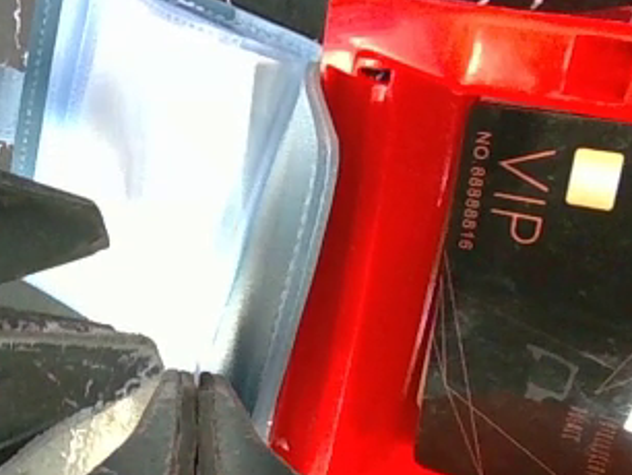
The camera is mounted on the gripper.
Does the gap between the lens and the point at 494,347 exceed 10in? (Y/N)
N
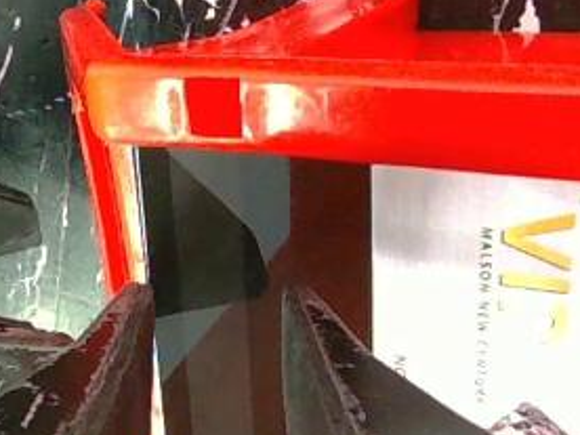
Does the gap between the lens and the point at 175,274 exceed 2in? (Y/N)
Y
